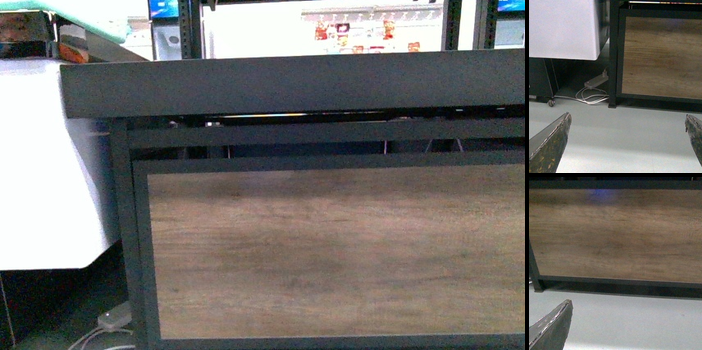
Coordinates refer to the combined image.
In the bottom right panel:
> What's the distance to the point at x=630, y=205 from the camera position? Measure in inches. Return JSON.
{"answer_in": 24.5}
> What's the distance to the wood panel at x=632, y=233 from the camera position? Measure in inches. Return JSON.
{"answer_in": 26.5}
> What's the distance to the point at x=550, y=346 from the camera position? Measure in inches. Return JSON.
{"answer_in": 3.1}
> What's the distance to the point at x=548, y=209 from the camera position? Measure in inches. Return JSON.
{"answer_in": 26.9}
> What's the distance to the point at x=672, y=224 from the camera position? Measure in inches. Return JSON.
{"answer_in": 24.8}
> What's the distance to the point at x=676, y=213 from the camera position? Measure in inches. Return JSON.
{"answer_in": 23.9}
